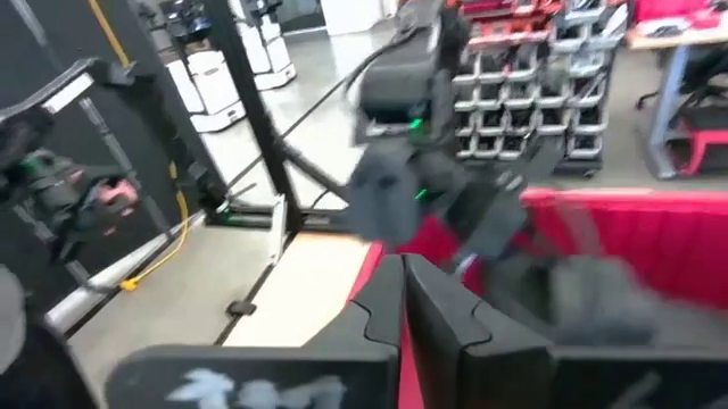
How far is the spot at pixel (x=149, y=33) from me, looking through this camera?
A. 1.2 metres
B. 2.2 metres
B
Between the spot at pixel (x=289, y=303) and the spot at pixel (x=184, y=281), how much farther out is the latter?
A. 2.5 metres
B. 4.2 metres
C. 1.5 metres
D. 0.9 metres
C
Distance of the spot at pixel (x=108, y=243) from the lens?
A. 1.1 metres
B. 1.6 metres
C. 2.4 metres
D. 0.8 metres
C
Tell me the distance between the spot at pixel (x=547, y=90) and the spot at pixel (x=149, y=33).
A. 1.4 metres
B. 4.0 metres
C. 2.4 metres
C
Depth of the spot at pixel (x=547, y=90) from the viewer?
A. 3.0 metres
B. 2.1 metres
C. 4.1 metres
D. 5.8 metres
B
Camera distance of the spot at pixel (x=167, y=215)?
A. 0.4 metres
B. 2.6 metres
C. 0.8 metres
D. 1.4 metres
B
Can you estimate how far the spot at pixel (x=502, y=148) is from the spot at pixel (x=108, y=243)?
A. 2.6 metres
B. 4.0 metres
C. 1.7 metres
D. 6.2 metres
A
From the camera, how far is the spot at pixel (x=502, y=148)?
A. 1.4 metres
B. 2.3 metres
B
